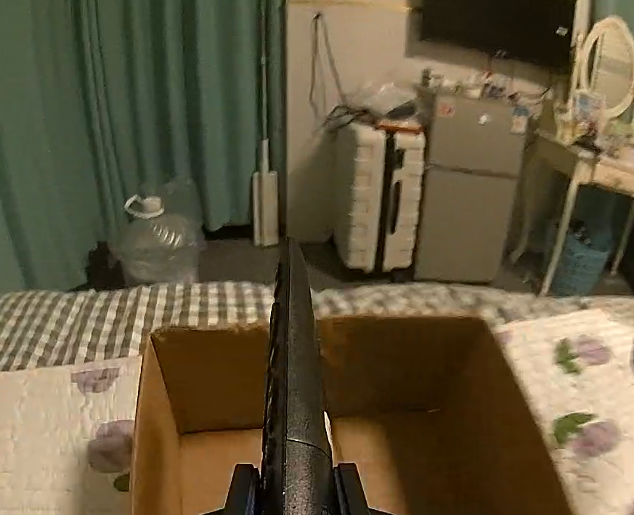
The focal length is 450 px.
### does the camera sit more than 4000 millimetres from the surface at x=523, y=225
Nope

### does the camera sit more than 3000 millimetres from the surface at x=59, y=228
Nope

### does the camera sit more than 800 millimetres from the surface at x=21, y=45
Yep

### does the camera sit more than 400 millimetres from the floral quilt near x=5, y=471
Nope

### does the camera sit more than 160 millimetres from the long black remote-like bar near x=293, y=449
Nope

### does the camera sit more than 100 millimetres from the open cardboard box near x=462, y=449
Yep

